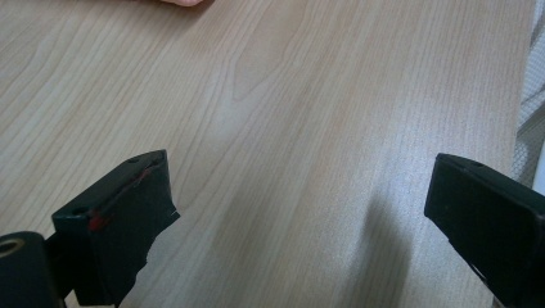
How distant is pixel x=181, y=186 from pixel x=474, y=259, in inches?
Measured in 3D, the distance from pixel x=474, y=259 to pixel x=181, y=186 is 4 inches.

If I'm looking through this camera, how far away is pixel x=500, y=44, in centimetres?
Seen from the camera, pixel x=500, y=44 lies at a depth of 14 centimetres.

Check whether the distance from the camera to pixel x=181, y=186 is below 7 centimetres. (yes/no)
No

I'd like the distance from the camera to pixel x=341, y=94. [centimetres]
In camera coordinates, pixel x=341, y=94 has a depth of 14 centimetres.

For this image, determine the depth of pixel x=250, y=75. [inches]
Pixel x=250, y=75 sits 6 inches from the camera.

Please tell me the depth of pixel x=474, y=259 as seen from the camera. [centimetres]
The estimated depth of pixel x=474, y=259 from the camera is 7 centimetres.

